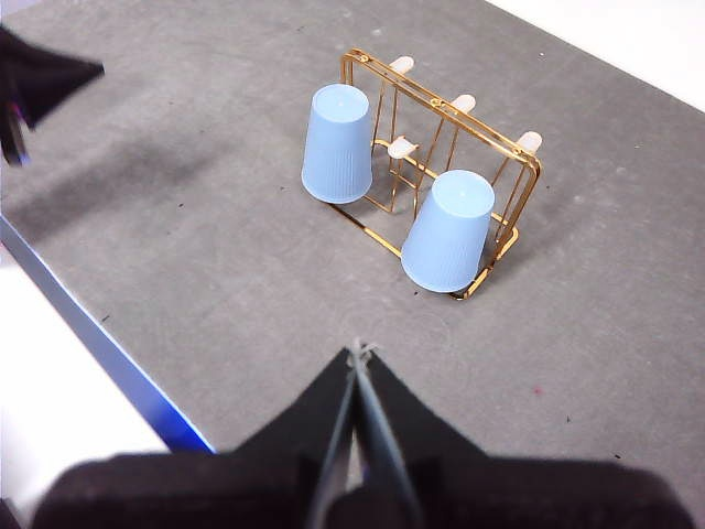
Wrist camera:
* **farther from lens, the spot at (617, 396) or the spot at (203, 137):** The spot at (203, 137)
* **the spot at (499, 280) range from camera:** 56 centimeters
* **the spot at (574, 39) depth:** 79 centimeters
